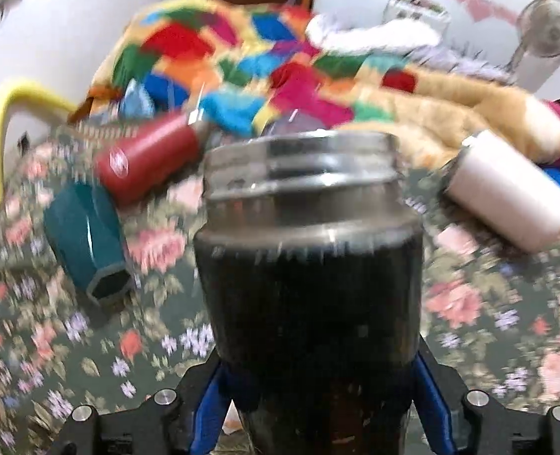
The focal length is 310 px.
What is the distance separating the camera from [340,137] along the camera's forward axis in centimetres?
7.0

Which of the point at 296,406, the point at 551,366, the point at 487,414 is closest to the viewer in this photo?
the point at 487,414

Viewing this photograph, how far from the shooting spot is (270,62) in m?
0.70

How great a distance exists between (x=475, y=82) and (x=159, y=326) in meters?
0.77

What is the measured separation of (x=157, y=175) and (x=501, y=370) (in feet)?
1.24

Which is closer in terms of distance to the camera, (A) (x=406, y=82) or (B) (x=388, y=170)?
(B) (x=388, y=170)

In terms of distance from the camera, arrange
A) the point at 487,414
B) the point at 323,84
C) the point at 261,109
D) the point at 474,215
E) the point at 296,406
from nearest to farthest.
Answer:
1. the point at 487,414
2. the point at 296,406
3. the point at 474,215
4. the point at 261,109
5. the point at 323,84

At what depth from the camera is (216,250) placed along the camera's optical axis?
72 millimetres

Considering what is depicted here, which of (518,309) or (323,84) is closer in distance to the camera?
(518,309)

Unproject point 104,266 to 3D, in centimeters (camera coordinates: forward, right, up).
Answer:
(20.3, -13.3, -2.5)

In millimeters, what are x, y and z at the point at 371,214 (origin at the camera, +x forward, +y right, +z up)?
(71, 22, 3)

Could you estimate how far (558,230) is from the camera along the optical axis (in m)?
0.21

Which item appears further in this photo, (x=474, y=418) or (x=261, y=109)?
(x=261, y=109)

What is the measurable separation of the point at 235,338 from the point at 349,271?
0.04m

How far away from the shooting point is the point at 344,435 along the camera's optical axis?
0.08 meters

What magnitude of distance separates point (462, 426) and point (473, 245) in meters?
0.27

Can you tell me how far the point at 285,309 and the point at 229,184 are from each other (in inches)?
1.29

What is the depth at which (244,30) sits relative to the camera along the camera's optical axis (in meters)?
0.77

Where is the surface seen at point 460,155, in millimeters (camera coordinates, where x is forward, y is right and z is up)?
(266, 178, 77)

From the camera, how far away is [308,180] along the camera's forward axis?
68 mm

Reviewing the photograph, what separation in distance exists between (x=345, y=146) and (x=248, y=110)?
52.4 cm

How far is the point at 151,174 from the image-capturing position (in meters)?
0.29

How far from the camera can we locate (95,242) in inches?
8.15
